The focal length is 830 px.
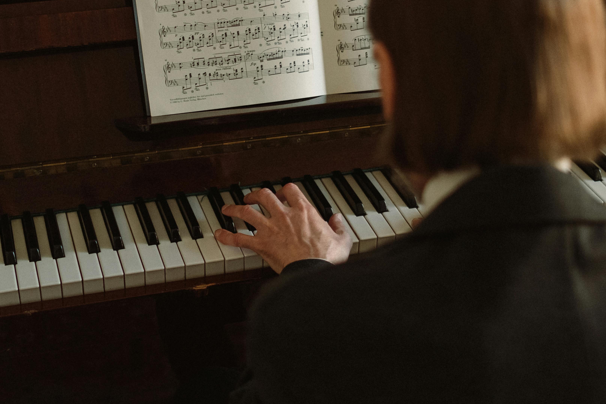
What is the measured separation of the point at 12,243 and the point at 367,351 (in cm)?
93

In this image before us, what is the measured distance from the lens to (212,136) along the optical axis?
5.36 feet

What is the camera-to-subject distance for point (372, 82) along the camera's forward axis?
66.2 inches

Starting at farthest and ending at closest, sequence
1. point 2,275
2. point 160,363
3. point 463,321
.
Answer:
point 160,363, point 2,275, point 463,321

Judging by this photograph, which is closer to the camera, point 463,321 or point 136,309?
point 463,321

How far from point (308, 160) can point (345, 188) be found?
0.10 meters

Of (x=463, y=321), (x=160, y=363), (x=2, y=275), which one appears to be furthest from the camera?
(x=160, y=363)

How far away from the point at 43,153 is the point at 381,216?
657 mm

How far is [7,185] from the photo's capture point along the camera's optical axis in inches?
61.1

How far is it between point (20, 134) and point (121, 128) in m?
0.19

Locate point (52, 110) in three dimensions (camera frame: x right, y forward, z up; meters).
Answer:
(-0.48, 1.56, 0.18)

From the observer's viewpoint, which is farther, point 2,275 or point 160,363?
point 160,363

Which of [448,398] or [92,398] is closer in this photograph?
[448,398]

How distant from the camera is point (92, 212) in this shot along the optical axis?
1.58m

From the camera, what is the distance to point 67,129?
157 cm

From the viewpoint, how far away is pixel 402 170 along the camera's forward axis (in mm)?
862

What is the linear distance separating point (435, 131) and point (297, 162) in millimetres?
953

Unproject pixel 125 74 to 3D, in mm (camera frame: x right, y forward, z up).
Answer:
(-344, 1594, 248)

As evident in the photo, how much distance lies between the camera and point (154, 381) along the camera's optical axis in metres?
1.72

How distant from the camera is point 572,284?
705 millimetres

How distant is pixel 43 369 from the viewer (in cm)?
162

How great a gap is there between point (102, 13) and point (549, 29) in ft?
3.45

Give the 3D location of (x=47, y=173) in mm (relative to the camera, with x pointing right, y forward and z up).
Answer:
(-487, 1570, 55)
